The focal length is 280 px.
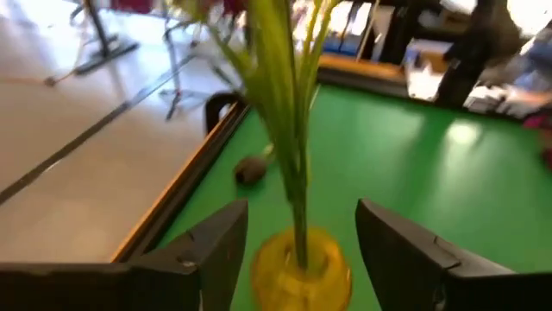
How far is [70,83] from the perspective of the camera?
2.273 meters

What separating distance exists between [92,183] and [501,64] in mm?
1745

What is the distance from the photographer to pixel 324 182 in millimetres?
376

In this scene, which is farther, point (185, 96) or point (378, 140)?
point (185, 96)

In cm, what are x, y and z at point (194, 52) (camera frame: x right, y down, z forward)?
(-86.4, -109.0, 286.2)

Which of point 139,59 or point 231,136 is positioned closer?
point 231,136

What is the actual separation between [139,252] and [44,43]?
11.768 feet

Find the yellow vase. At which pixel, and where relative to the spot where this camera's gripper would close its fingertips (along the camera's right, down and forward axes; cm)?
[301,272], offset (0.5, 5.7, 7.7)

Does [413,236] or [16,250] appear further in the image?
[16,250]

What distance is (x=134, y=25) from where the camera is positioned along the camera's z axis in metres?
3.301

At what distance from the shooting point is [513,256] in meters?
0.313

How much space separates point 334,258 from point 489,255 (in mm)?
234

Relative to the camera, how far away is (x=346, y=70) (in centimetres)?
62.6

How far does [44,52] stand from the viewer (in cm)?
264.4

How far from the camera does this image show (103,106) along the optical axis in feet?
6.739

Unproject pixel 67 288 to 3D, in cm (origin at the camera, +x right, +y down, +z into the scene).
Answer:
(-2.6, 1.6, 3.4)

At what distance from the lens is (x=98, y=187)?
1477 millimetres

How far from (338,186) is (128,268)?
1.162 feet
